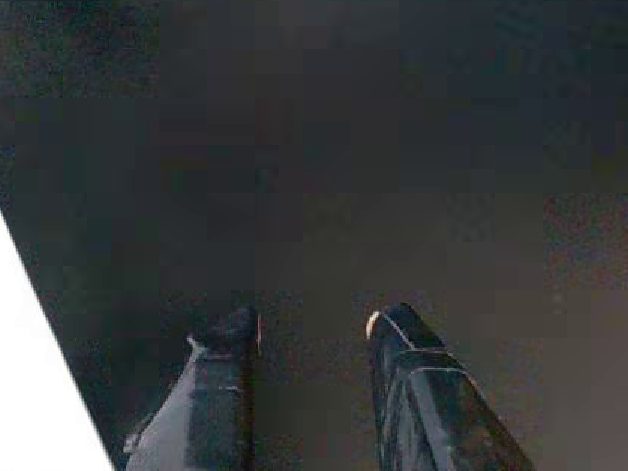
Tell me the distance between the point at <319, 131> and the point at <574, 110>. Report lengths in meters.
about 0.159 m
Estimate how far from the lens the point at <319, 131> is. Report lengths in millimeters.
about 382 mm
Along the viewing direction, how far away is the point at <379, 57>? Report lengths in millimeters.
about 363 mm
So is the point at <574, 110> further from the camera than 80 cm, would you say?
nope
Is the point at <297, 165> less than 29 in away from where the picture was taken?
yep
